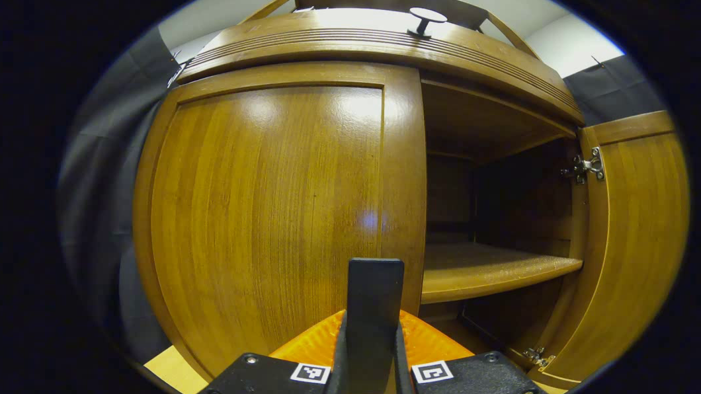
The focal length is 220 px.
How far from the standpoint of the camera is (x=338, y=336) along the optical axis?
0.09 meters

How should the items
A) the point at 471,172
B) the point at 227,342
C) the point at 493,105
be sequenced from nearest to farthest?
the point at 227,342, the point at 493,105, the point at 471,172

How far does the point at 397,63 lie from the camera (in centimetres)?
14.8

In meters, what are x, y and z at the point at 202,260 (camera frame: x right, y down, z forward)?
(-0.121, 0.054, 0.133)

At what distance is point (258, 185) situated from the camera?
0.14 meters

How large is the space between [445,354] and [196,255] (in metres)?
0.18

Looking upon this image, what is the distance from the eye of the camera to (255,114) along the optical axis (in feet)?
0.47

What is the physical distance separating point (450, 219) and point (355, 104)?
39.7 cm

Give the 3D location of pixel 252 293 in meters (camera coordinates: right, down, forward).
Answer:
(-0.077, 0.081, 0.133)

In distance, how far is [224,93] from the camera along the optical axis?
141 mm

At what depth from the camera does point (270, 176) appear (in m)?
0.14

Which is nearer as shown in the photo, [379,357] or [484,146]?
[379,357]

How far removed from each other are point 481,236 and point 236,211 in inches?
17.98

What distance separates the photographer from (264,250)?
13.6 centimetres

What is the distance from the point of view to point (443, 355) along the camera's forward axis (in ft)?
0.20

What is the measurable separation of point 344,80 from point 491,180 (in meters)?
0.38

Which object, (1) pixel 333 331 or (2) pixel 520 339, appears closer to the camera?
(1) pixel 333 331

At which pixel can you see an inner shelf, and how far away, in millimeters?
(485,268), 192 millimeters
